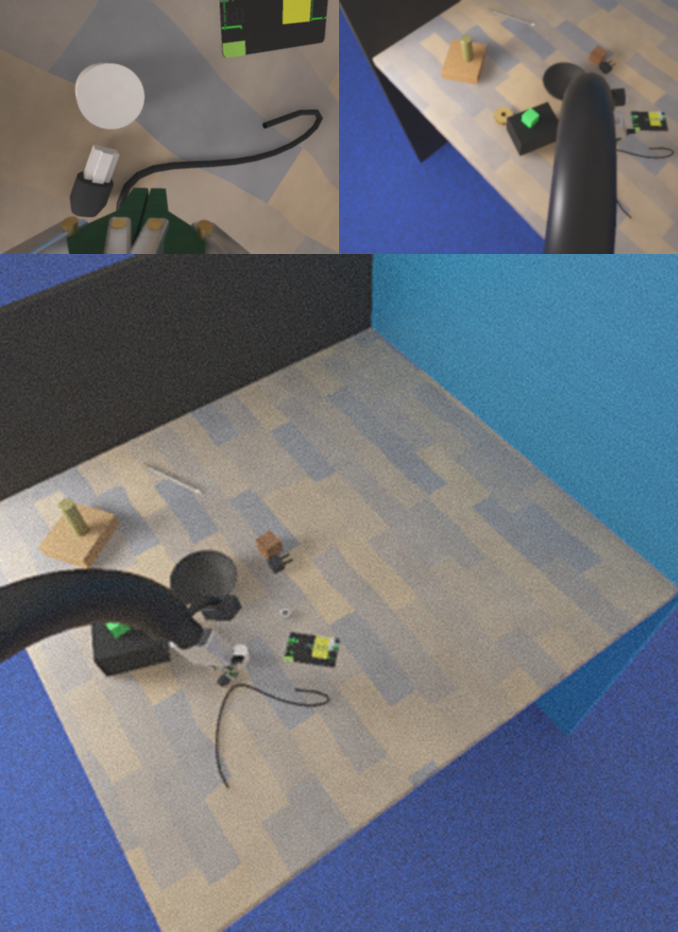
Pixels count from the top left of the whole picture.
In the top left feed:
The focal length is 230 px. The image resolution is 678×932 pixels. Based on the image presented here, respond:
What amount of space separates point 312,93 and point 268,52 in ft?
0.182

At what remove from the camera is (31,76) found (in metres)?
0.096

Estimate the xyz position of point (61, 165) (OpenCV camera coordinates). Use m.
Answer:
(-0.051, 0.018, 0.110)

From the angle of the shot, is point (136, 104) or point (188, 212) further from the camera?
point (188, 212)

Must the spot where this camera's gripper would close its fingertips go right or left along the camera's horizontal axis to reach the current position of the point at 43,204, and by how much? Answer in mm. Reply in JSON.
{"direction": "left", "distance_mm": 52}

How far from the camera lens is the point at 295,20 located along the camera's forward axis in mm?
142

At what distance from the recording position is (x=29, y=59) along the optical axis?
0.310 ft

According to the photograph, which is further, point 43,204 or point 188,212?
point 188,212

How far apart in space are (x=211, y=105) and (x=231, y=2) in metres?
0.056

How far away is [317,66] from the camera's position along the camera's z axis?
16.1 cm

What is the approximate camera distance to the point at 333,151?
7.72 inches

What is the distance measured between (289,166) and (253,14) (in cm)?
11.8

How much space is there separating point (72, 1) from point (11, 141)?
0.065m

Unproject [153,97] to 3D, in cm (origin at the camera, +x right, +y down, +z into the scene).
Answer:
(-0.8, -1.5, 11.9)

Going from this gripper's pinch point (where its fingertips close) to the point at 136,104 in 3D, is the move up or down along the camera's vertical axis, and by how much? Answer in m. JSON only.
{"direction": "up", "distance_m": 0.039}

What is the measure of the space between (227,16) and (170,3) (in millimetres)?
34

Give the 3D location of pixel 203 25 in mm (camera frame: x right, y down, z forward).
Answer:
(18, -54, 120)

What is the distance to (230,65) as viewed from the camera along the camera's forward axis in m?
0.132

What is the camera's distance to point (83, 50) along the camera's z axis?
10.1cm

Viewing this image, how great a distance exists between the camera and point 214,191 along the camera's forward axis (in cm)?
15.2

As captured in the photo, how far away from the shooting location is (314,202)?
204 millimetres

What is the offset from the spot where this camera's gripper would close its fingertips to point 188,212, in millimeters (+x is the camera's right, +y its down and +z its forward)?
(20, 26, 53)

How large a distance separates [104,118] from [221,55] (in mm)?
77
